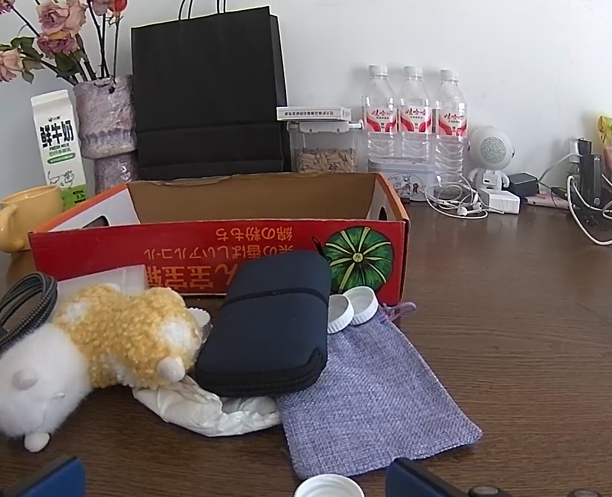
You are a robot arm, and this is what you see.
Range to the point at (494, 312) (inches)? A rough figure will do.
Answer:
14 in.
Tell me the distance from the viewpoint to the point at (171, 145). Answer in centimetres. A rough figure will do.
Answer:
77 cm.
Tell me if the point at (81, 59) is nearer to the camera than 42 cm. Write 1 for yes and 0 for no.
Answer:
0
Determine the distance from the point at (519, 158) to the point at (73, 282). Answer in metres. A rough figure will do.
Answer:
0.80 m.
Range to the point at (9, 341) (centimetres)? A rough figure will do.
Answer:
26 cm.
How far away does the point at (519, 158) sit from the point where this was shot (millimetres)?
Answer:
825 mm.
